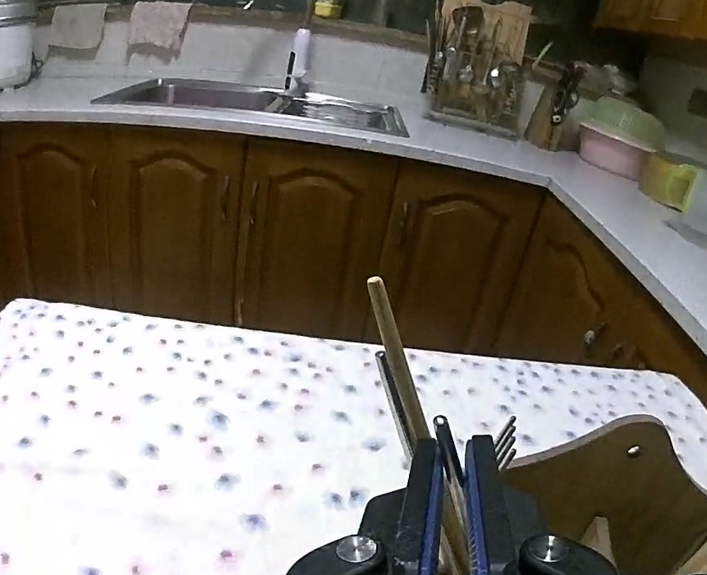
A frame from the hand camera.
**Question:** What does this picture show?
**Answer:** A robot gripper reaches in over a table with a spotted white cloth, in a kitchen with brown wooden cabinets and a sink along the counter.

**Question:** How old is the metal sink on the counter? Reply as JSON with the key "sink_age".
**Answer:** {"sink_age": "can't tell from the photo"}

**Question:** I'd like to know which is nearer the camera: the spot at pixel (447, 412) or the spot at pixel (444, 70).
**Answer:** The spot at pixel (447, 412) is nearer.

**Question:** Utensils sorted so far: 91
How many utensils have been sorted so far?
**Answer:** 91 utensils

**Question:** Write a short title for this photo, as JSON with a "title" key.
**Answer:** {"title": "Gripper Over a Spotted Tablecloth in a Kitchen"}

